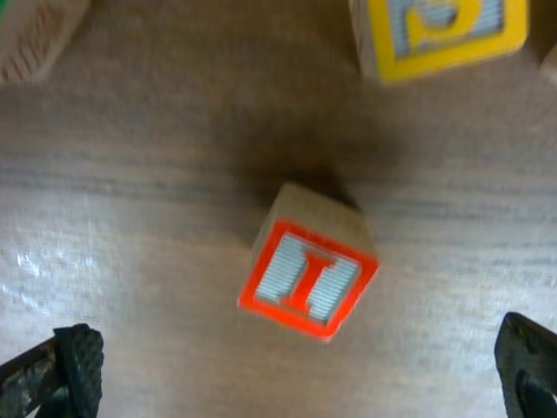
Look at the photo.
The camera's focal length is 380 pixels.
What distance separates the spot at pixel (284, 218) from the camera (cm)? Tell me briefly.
Close to 9.7 cm.
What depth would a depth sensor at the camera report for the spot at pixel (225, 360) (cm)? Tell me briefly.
I'd estimate 15.6 cm.
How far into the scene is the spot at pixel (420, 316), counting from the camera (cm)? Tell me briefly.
Somewhere near 14.0 cm.
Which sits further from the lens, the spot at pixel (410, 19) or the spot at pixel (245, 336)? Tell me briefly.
Looks like the spot at pixel (245, 336).
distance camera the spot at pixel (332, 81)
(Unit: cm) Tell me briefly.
Roughly 11.1 cm from the viewpoint.
